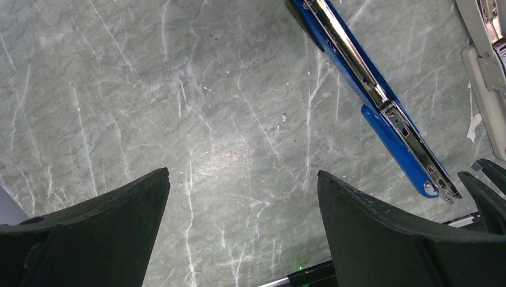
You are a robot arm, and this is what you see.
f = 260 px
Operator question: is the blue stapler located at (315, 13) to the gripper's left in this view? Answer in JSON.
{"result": false}
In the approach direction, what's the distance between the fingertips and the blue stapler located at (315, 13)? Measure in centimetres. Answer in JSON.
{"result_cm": 13.4}
